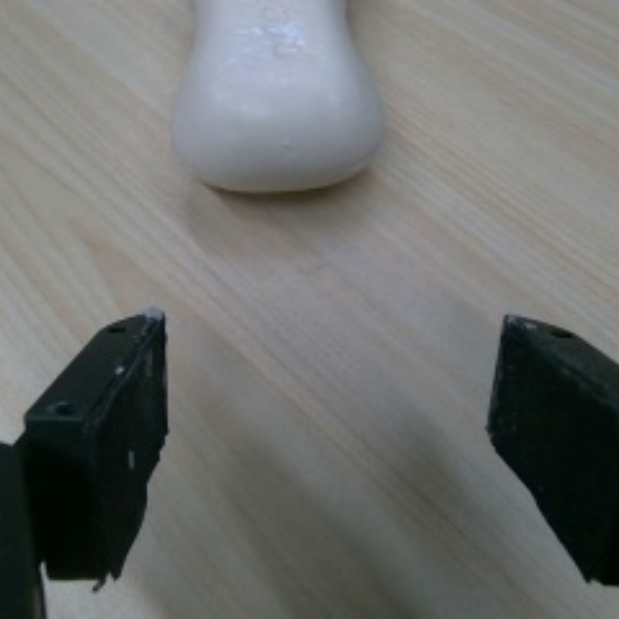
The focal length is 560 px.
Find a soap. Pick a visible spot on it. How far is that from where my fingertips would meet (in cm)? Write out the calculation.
Where the fingertips would meet: at (319, 341), depth ~ 11.2 cm
Soap: at (274, 104), depth ~ 12.4 cm
Forward = object depth - fingertip depth = 12.4 - 11.2 = 1.2 cm
Right of the fingertips ~ -0.9 cm
Down from the fingertips ~ -5.2 cm
Distance = sqrt(forward**2 + right**2 + down**2) = sqrt(1.2**2 + (-0.9)**2 + (-5.2)**2) = 5.4 cm
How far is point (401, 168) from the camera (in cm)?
14.8
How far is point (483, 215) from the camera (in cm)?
14.2
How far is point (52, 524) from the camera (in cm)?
6.7
